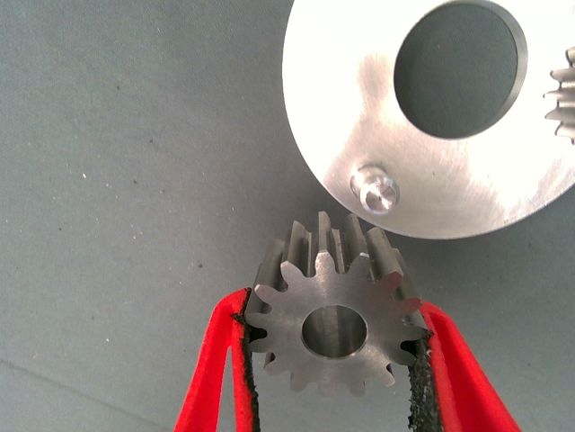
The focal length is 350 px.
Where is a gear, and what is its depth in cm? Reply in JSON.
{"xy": [334, 303], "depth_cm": 7.8}
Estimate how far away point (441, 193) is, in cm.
14.7
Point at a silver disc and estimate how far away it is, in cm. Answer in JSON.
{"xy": [472, 184], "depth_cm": 14.6}
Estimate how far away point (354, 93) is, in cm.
13.6
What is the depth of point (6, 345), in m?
0.19
